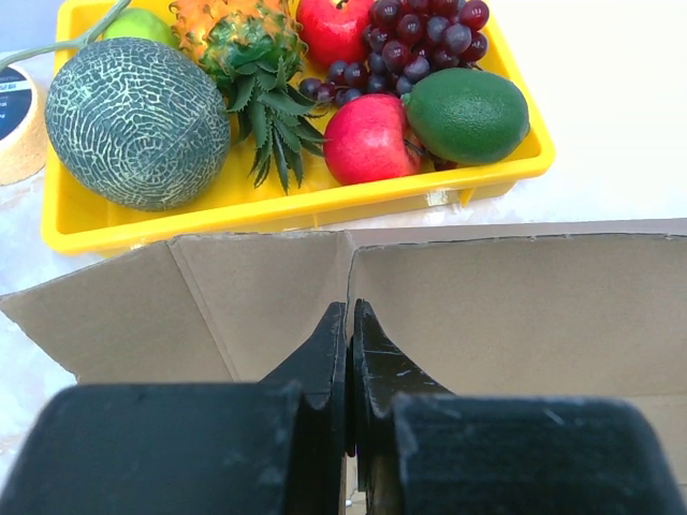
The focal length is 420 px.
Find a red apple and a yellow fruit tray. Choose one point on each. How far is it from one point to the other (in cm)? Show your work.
Red apple: at (366, 149), depth ~ 29.9 cm
Yellow fruit tray: at (79, 222), depth ~ 30.6 cm
Gap across the image ~ 21.7 cm
Depth gap = 30.6 - 29.9 = 0.7 cm
Total distance = sqrt(gap across the image**2 + depth gap**2) = sqrt(21.7**2 + 0.7**2) = 21.7 cm
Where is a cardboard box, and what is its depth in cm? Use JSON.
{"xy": [511, 310], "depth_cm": 19.2}
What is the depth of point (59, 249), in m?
0.28
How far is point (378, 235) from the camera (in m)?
0.17
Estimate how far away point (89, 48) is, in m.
0.26
